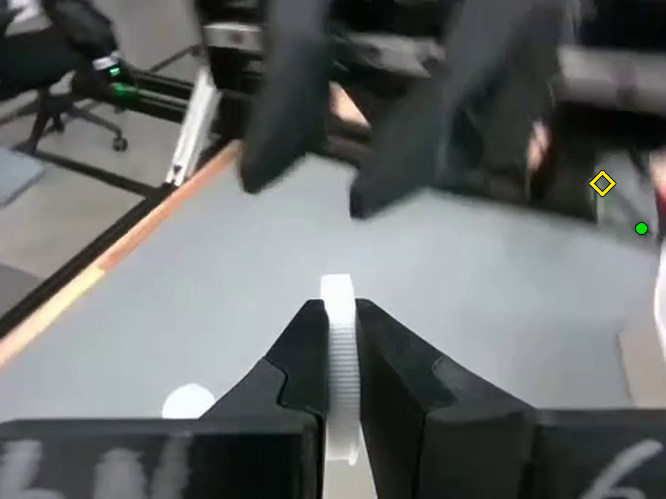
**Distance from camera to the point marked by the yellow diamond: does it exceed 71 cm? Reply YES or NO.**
NO

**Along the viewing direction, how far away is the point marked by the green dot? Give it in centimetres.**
43.8 cm

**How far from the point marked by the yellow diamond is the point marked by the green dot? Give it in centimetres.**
5.3 cm

